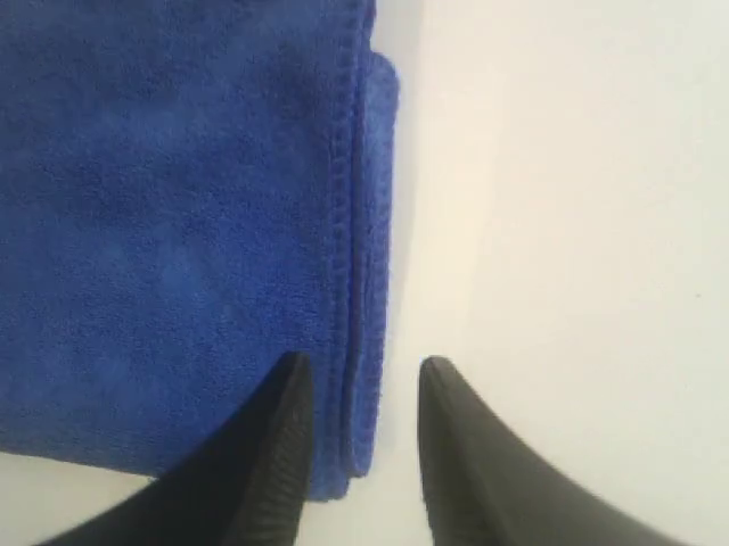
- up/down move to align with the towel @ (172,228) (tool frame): up 0.6 inches
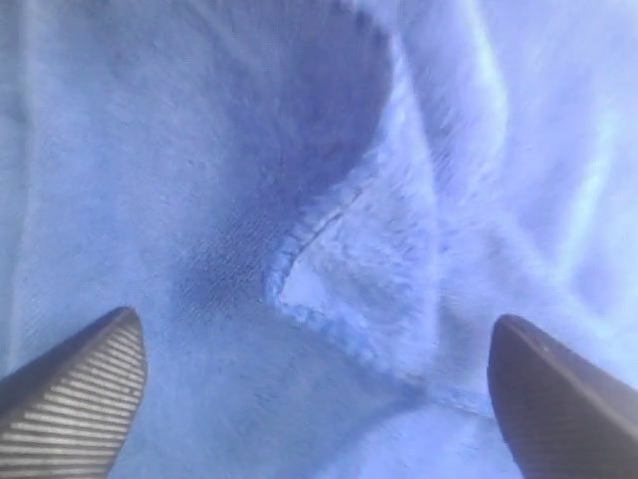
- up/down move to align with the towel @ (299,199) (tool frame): up 1.1 inches
